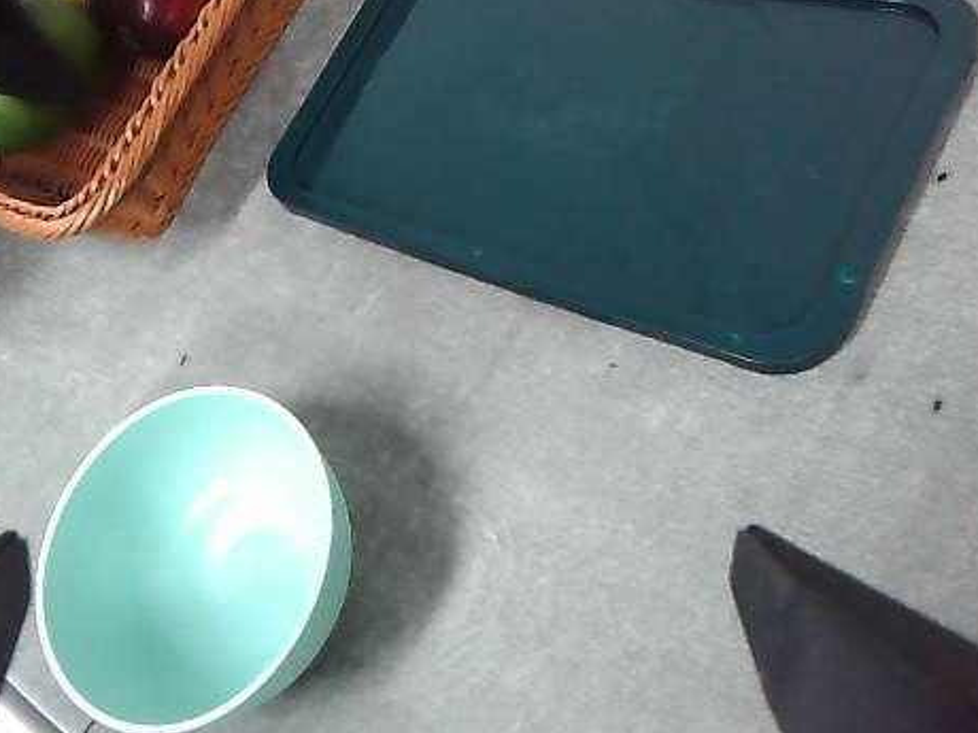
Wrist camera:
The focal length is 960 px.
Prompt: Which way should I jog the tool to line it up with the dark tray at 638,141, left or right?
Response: right

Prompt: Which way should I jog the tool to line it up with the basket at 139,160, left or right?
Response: left

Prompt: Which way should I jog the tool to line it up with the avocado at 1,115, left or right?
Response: left

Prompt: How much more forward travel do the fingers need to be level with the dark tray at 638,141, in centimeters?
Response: 28.4

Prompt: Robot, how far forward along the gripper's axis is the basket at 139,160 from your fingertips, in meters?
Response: 0.320

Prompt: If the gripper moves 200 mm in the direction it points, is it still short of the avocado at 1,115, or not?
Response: Yes

